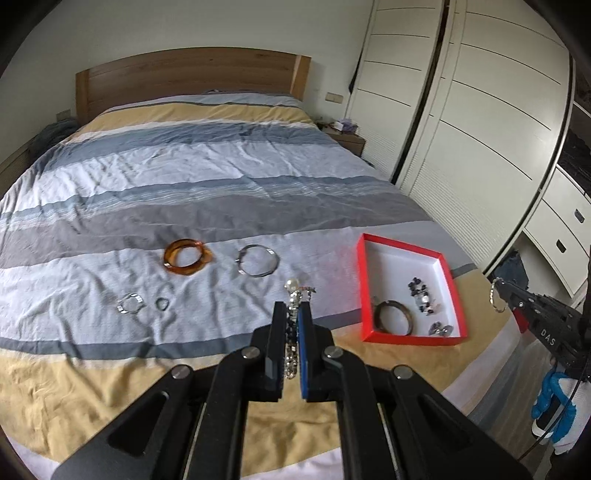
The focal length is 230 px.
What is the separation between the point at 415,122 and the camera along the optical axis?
3.973ft

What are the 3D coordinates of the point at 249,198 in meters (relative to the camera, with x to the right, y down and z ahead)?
(-0.100, -0.118, 0.517)

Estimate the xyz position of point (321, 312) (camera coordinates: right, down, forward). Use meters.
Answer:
(0.044, 0.096, 0.330)

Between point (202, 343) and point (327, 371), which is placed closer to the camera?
point (327, 371)

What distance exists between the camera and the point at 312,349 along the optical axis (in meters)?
0.077

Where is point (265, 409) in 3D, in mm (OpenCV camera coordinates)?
(-32, 189, 216)

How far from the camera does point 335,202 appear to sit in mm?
570

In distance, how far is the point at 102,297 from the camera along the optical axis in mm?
255

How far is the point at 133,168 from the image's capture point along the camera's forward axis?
561 millimetres

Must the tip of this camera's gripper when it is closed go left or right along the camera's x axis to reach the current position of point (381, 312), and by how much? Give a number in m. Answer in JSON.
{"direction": "right", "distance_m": 0.149}

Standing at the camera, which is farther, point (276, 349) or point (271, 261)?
point (271, 261)

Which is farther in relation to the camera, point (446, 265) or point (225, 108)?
point (225, 108)

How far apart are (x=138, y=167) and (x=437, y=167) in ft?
5.010

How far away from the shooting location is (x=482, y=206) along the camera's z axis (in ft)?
2.903

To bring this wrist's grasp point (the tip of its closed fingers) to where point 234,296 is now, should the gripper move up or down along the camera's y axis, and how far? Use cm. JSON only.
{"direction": "down", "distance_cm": 3.7}

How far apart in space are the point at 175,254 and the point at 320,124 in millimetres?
1757

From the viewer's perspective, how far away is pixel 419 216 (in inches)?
24.46

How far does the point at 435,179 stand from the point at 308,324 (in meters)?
1.471

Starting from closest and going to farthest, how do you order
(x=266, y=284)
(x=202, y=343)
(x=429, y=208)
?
(x=202, y=343)
(x=266, y=284)
(x=429, y=208)

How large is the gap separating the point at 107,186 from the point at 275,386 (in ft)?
2.297

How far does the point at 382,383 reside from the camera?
0.062 metres

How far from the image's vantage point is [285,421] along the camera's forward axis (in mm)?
208

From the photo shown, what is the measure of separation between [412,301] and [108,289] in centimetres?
53.0

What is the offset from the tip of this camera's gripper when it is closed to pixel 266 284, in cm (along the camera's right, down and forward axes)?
(-3.9, 2.1, 21.9)

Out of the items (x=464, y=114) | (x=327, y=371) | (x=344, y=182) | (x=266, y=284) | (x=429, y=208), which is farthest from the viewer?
(x=429, y=208)

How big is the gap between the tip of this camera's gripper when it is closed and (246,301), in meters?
0.207

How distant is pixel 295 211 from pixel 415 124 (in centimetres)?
134.4
